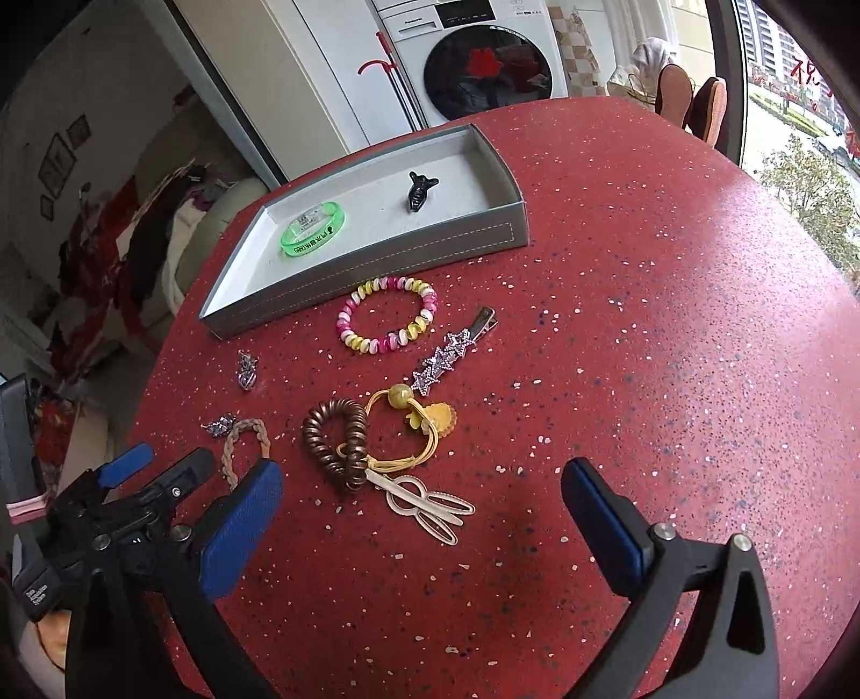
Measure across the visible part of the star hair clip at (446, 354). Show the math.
Physical size ≈ 6.2 cm
Edges: (412, 389), (492, 308)
Size in pixels = sqrt((492 - 412)^2 + (389 - 308)^2) = 114 px
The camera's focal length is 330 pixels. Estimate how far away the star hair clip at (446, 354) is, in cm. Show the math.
Distance from the camera = focal length * physical size / size in pixels = 330 * 6.2 / 114 = 17.9 cm
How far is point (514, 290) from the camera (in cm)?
19.4
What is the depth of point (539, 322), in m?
0.176
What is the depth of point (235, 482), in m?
0.184
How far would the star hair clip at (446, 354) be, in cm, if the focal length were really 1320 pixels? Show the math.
Distance from the camera = focal length * physical size / size in pixels = 1320 * 6.2 / 114 = 71.8 cm
